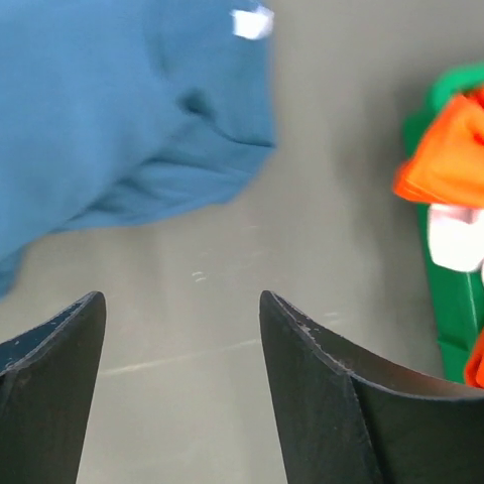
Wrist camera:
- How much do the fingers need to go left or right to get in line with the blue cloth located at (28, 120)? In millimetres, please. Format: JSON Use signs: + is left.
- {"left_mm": 113}
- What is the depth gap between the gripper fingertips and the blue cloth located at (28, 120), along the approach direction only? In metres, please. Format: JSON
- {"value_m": 0.171}
